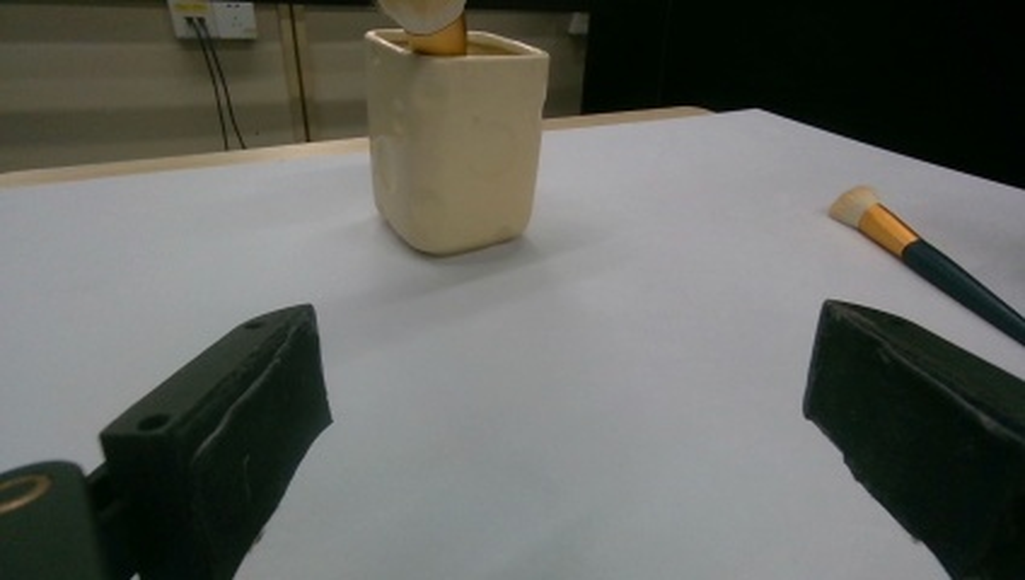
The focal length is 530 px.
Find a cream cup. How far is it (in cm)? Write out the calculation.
Position in the image: (453, 138)
Edges: (456, 56), (456, 252)
Size in the image = 252 - 56 = 196 px
Actual size ≈ 10.4 cm
Distance from the camera = focal length * actual size / size in the image = 530 * 10.4 / 196 = 28.1 cm
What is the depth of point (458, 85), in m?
0.248
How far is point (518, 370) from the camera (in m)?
0.230
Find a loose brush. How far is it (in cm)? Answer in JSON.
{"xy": [924, 259], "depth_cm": 33.2}
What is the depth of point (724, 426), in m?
0.212
